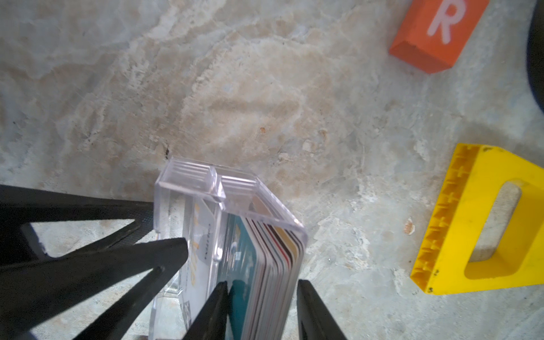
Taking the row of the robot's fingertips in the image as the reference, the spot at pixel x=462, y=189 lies above it.
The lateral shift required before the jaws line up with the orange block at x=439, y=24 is 0.089 meters to the right.
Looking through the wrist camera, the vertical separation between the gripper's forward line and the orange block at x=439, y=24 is 0.111 meters up.
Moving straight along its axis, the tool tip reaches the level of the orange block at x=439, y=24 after 0.055 meters.
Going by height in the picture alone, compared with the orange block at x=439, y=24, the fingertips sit lower.
